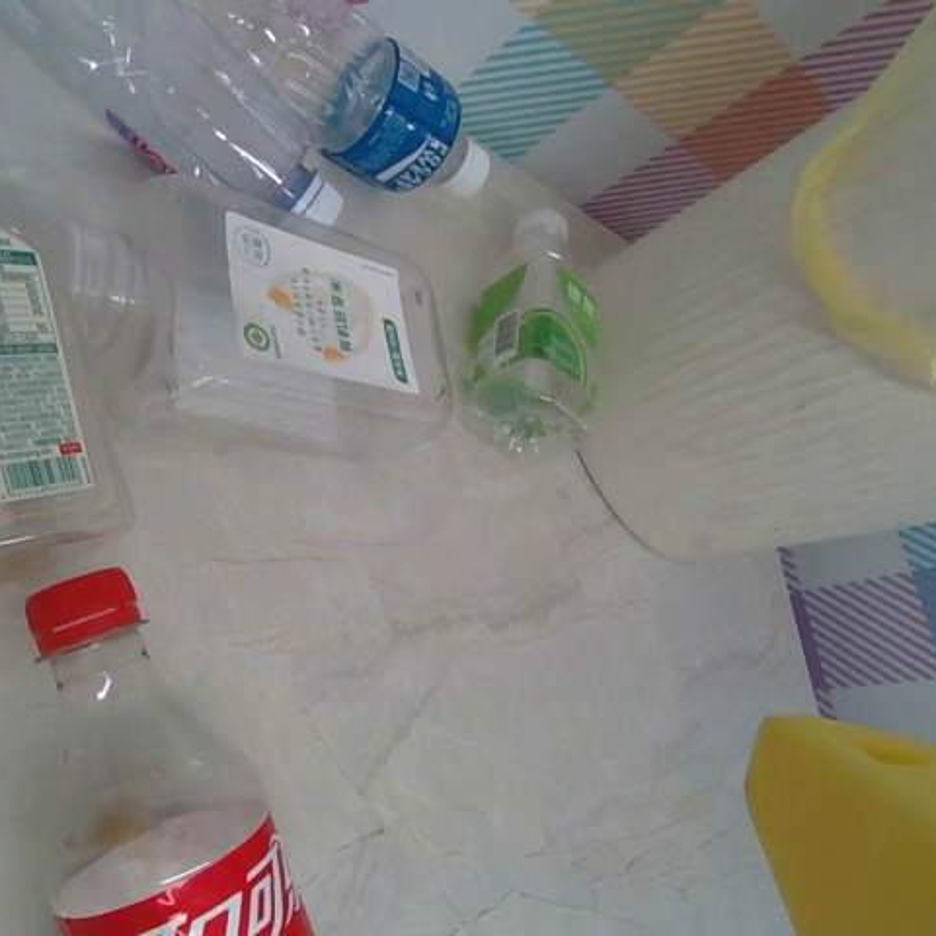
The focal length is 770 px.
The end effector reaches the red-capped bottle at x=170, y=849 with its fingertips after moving 2 inches left, 4 inches down and 2 inches forward.
